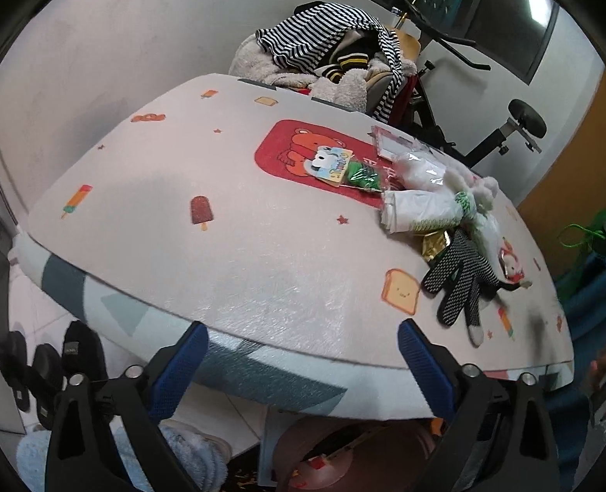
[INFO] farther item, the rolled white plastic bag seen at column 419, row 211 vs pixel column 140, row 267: the rolled white plastic bag seen at column 419, row 211
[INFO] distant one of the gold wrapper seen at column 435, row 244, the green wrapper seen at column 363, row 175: the green wrapper
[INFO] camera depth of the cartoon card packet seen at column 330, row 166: 287 mm
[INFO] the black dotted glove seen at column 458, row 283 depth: 205 mm
